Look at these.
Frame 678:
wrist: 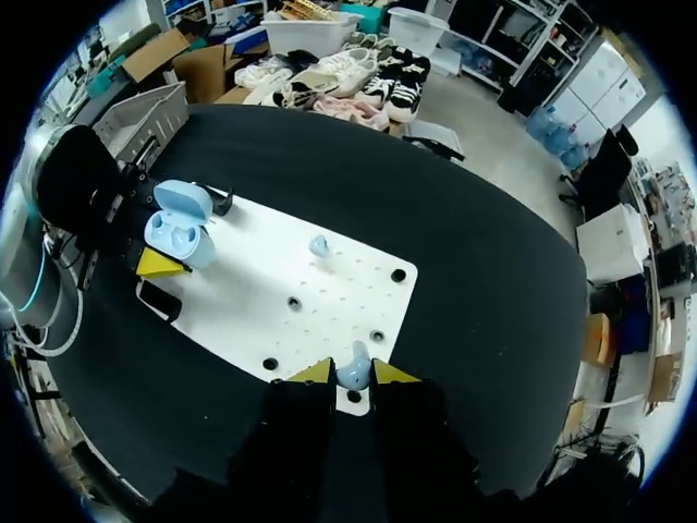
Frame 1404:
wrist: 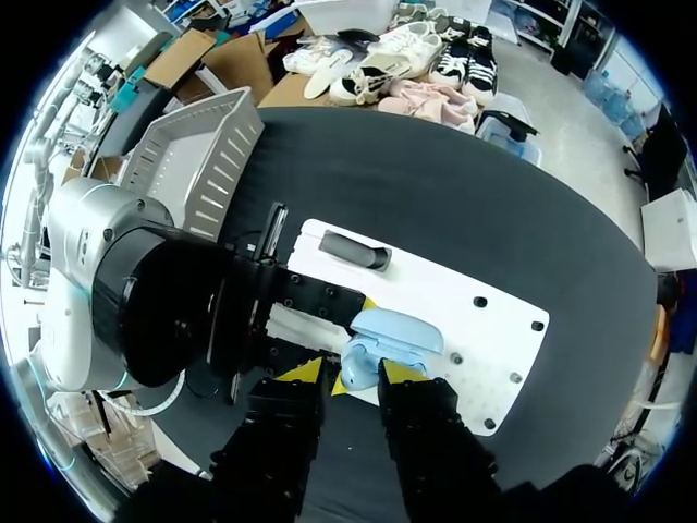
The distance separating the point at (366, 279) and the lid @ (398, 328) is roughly 12.5 centimetres.
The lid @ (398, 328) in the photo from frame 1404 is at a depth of 10.3 centimetres.
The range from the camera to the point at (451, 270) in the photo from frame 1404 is 21.2 centimetres.
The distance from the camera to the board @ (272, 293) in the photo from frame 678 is 20.6 centimetres.
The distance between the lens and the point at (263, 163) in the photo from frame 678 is 24.9 centimetres.
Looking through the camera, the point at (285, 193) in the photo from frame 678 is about 24.2 centimetres away.
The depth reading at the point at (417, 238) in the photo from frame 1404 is 22.9 centimetres.
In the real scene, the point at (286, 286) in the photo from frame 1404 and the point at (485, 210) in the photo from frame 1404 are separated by 21.8 centimetres, point to point.
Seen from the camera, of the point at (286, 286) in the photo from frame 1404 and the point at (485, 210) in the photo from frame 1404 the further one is the point at (485, 210) in the photo from frame 1404.
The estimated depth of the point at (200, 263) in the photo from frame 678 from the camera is 12.0 centimetres.
